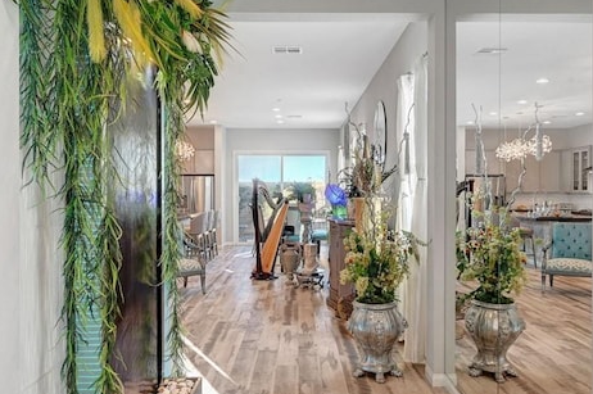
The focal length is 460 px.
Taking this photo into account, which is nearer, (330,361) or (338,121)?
(330,361)

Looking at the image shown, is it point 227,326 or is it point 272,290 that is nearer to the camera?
point 227,326

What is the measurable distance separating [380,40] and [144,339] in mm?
3644

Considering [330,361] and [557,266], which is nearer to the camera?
[557,266]

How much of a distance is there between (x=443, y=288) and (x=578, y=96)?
6.27ft

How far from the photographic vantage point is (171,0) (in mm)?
1621

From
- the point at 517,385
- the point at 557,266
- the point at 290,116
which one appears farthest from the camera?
the point at 290,116

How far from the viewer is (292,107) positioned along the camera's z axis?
834 centimetres

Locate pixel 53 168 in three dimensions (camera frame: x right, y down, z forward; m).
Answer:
(-0.74, -0.09, 1.41)

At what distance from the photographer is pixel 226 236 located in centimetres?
1105

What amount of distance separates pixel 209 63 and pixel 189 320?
10.9ft

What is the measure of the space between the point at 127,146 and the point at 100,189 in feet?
1.94

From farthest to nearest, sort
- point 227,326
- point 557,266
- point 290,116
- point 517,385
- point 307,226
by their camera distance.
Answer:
point 290,116, point 307,226, point 227,326, point 517,385, point 557,266

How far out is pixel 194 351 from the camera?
382cm

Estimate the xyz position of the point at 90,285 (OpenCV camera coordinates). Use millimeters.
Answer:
(-655, 281, 1464)

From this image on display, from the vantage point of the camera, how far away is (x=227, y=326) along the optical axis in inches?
178

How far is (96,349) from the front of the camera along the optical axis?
159 cm

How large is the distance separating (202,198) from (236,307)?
18.7ft

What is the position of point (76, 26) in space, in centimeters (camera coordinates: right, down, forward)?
(-63, -49, 130)

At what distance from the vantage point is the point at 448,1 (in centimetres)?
311

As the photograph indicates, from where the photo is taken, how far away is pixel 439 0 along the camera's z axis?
317cm

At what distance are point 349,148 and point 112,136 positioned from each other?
6.48 metres

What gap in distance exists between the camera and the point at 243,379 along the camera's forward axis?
3.27 meters
